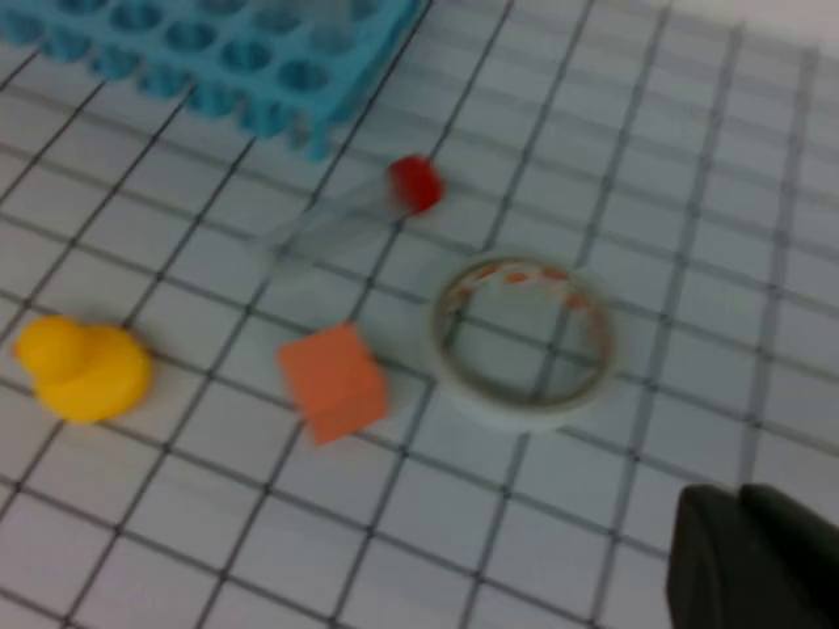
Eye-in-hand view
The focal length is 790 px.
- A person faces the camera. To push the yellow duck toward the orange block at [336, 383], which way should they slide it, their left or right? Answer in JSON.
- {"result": "left"}
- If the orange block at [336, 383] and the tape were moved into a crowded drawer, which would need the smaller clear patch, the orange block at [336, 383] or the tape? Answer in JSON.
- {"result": "the orange block"}
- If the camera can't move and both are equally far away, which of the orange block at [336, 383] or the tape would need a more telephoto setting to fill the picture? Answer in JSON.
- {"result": "the orange block"}
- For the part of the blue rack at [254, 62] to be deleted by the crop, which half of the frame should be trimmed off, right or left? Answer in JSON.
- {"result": "left"}
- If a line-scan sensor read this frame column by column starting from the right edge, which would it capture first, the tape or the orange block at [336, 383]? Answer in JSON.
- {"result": "the tape"}
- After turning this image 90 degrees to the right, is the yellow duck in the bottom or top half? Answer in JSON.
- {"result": "top"}
